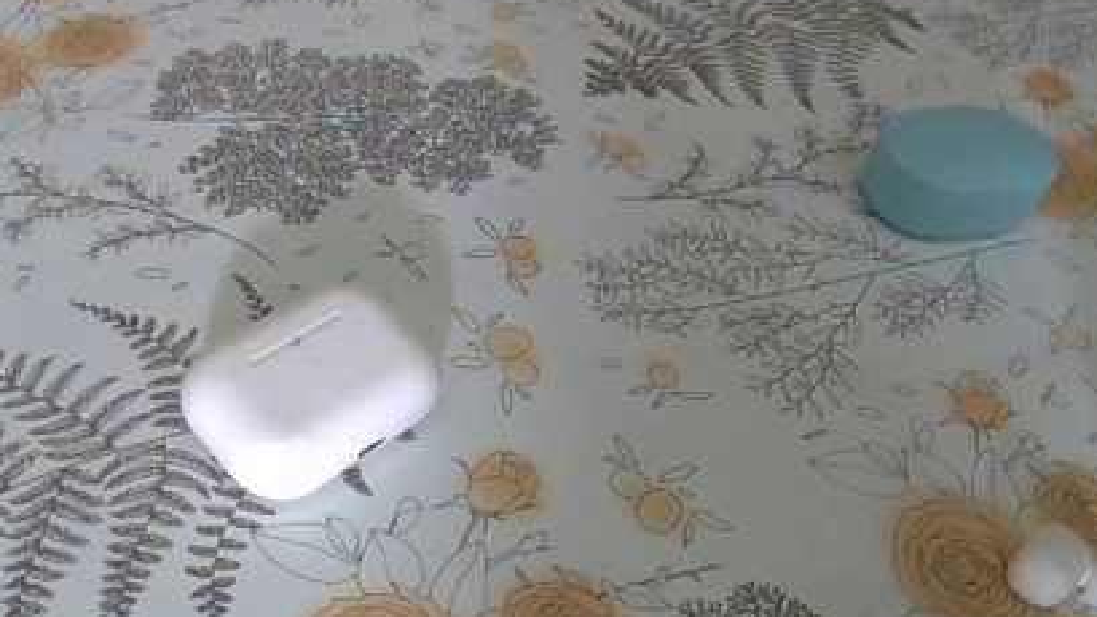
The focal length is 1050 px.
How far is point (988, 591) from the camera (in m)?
0.25
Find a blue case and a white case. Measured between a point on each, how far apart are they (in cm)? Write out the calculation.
Blue case: at (958, 173), depth ≈ 31.8 cm
White case: at (312, 393), depth ≈ 24.4 cm
Difference in the image plane ≈ 19.6 cm
Depth difference = 31.8 − 24.4 = 7.4 cm
Total distance = √(difference in the image plane² + depth difference²) = √(19.6² + 7.4²) = 21.0 cm
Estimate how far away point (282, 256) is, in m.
0.30
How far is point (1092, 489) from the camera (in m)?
0.28
